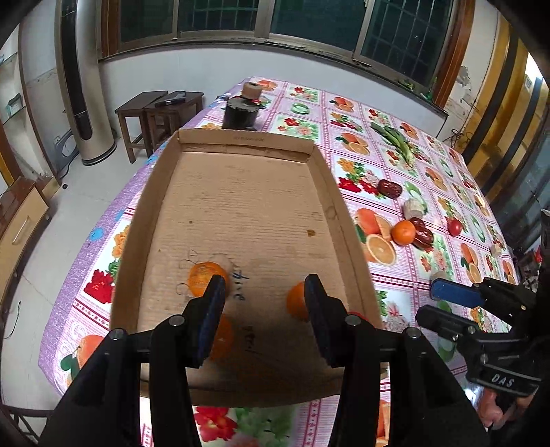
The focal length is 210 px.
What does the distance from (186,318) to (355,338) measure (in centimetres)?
6.8

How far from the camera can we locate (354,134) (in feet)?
1.43

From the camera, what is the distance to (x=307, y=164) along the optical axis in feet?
1.03

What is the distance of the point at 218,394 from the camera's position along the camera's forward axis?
0.11 meters

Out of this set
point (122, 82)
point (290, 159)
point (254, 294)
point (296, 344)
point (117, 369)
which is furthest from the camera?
point (122, 82)

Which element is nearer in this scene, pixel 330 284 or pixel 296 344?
pixel 296 344

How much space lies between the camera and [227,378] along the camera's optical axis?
13.1 cm

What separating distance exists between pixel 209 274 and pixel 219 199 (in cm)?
10.9

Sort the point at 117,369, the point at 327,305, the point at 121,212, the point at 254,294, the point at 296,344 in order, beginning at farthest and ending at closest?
1. the point at 121,212
2. the point at 254,294
3. the point at 296,344
4. the point at 327,305
5. the point at 117,369

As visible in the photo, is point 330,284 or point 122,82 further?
point 122,82

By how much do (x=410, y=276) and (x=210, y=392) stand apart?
10.00 inches

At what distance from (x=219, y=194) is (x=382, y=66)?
4.933ft

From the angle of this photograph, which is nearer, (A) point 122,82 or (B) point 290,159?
(B) point 290,159

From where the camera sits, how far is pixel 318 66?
3.325 ft

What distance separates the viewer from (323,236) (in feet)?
0.77

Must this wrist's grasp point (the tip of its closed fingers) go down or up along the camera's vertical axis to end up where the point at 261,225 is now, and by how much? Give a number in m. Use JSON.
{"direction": "up", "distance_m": 0.034}

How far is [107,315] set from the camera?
0.14 meters

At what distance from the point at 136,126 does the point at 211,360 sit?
1.95 meters

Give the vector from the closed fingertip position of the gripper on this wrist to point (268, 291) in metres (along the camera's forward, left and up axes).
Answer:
(0.051, -0.004, -0.023)

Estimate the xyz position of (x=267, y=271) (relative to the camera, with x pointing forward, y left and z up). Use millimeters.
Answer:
(193, -3, -43)

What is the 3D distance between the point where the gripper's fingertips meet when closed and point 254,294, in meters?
0.05

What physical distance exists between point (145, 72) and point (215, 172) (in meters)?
1.66

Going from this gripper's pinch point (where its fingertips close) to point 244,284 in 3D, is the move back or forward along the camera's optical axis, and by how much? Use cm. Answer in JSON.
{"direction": "forward", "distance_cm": 5.1}

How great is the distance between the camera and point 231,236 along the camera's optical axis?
210 mm

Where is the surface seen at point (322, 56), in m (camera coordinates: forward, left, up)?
(0.957, -0.361, 1.038)

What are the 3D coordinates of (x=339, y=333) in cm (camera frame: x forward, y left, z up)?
(7.3, -3.0, -4.3)

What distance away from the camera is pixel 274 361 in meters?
0.14
